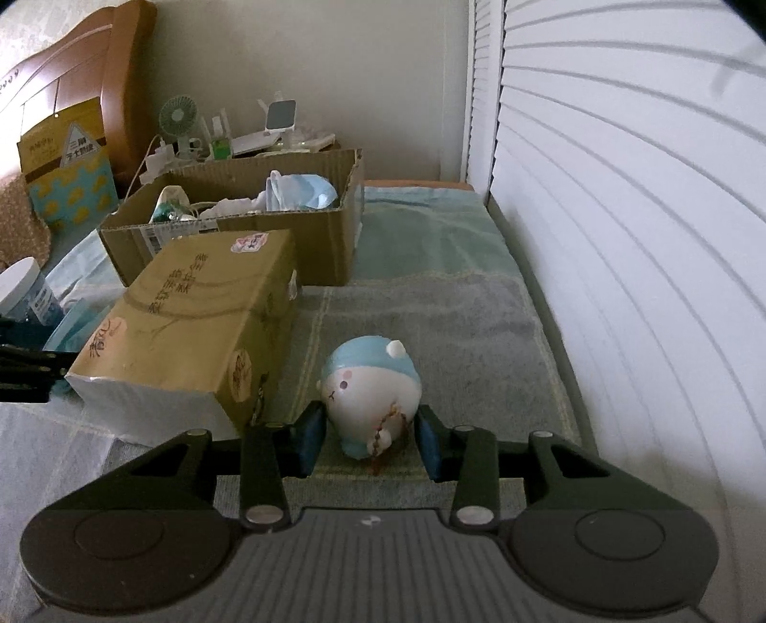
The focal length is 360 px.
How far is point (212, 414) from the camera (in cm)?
13.4
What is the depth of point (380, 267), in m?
0.279
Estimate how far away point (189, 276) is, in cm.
17.8
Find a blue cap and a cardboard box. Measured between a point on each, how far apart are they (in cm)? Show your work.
Blue cap: pixel (365, 351), depth ≈ 14.2 cm
Cardboard box: pixel (325, 234), depth ≈ 23.2 cm
Gap in the image plane ≈ 7.7 cm
Depth gap = 23.2 − 14.2 = 9.0 cm
Total distance = √(gap in the image plane² + depth gap²) = √(7.7² + 9.0²) = 11.8 cm
